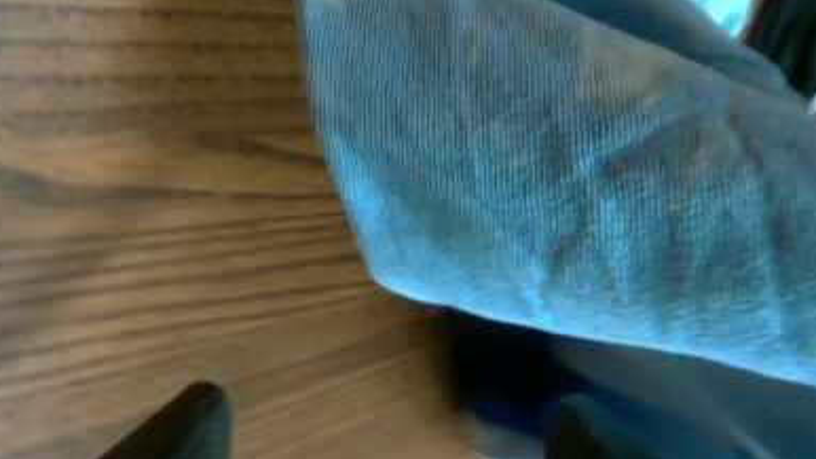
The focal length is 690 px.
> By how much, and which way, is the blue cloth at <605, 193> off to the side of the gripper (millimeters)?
Right 32 mm.
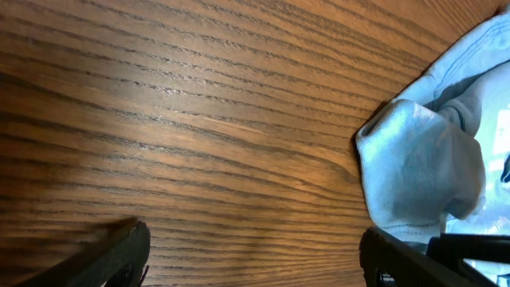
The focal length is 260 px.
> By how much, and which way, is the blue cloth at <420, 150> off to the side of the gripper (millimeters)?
Right 103 mm.
